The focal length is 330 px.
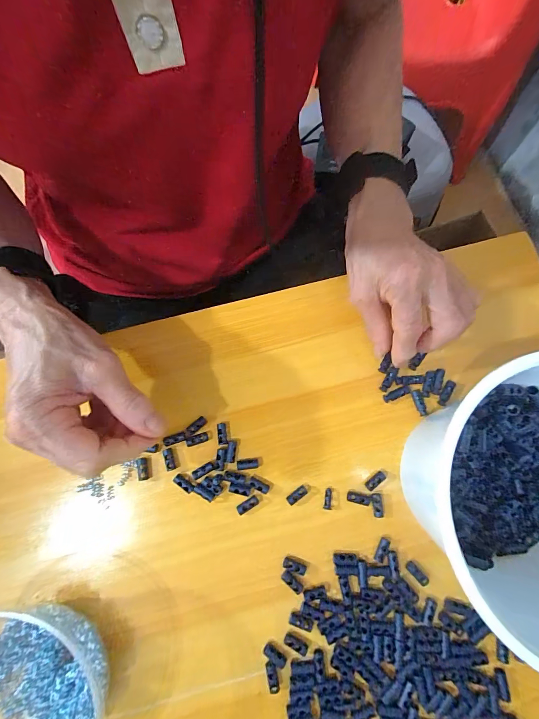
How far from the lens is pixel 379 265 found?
0.248m

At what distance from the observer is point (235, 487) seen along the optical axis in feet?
0.897

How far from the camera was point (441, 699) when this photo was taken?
0.245 metres

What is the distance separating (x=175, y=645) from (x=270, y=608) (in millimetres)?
77

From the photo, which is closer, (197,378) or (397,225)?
(397,225)

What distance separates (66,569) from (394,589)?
0.266 meters

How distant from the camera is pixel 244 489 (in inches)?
10.70

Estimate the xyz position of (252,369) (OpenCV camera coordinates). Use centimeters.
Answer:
(-1.5, 1.0, 30.5)

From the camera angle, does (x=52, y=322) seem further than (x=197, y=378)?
No

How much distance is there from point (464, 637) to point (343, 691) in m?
0.102

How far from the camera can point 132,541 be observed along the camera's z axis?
0.900 feet

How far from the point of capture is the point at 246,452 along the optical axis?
0.938 ft

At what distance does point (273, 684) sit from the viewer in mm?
247

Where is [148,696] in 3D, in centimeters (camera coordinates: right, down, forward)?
(-9.2, 25.6, 25.0)

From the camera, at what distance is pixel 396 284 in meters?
0.237

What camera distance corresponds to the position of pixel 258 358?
308mm

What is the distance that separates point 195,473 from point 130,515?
0.064 metres

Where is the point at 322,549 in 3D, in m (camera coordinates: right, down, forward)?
(0.043, 0.155, 0.269)

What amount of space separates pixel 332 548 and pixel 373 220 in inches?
10.58

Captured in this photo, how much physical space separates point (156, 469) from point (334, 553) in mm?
163
